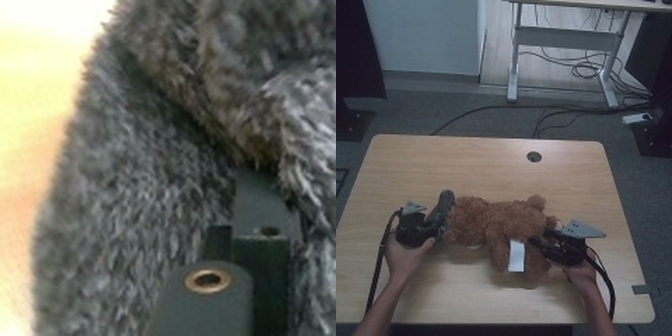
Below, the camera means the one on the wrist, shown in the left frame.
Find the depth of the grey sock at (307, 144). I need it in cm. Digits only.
9.1

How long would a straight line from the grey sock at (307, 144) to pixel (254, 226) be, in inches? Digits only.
0.7

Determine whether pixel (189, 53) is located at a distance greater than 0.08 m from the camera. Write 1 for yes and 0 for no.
1

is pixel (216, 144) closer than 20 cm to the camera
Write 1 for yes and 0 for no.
1

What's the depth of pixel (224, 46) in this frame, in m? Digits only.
0.104

